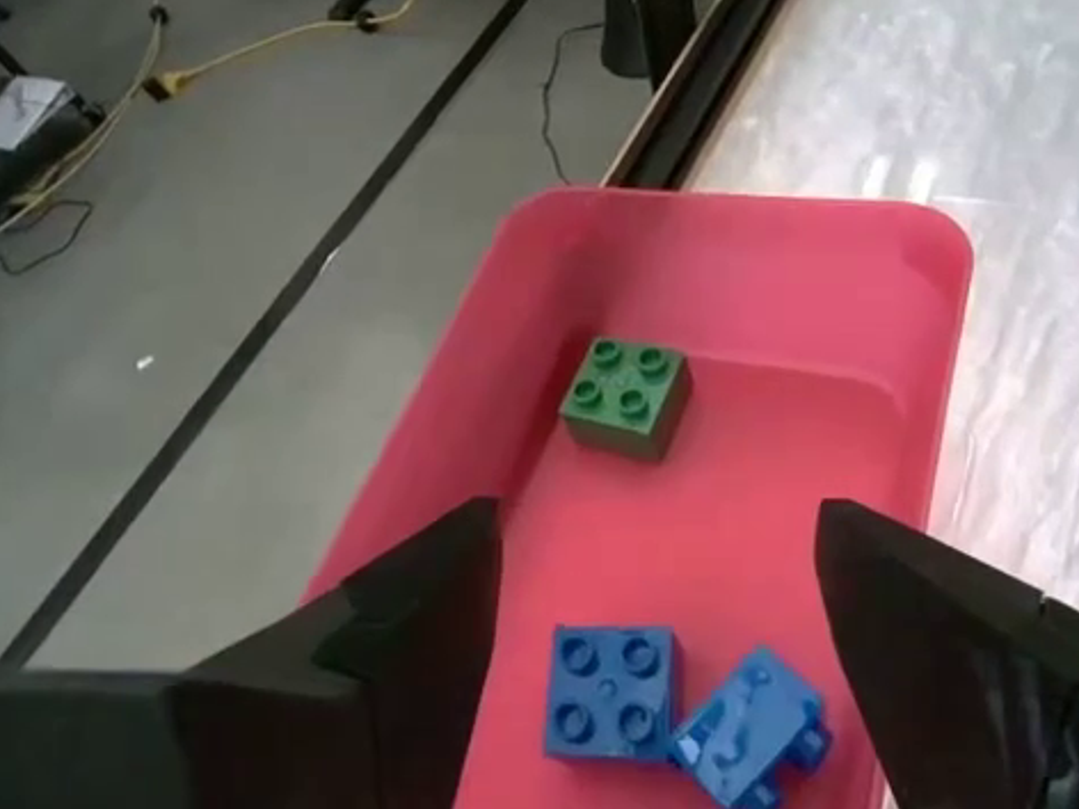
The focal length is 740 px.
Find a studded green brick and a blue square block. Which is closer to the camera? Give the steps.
Studded green brick: at (622, 405), depth: about 23.3 cm
Blue square block: at (613, 663), depth: about 19.1 cm
Depths: 19.1 < 23.3
Answer: blue square block
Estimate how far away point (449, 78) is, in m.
1.991
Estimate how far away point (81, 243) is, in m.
2.055
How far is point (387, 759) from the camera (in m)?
0.065
